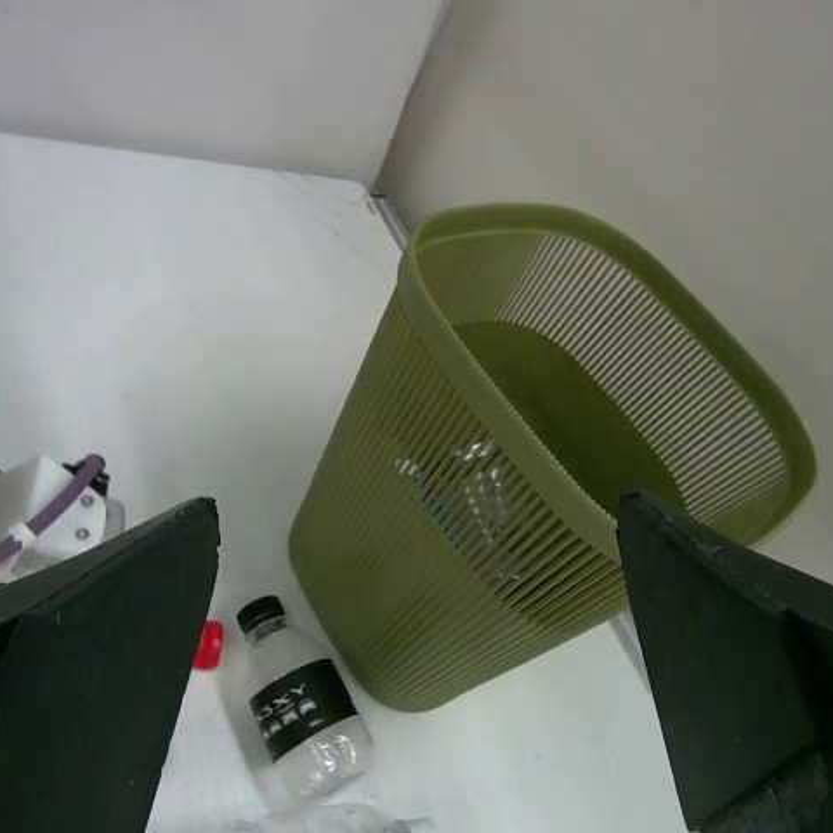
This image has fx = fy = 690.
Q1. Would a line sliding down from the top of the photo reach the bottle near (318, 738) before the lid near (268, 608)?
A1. no

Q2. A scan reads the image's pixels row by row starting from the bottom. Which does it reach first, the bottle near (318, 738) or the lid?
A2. the bottle

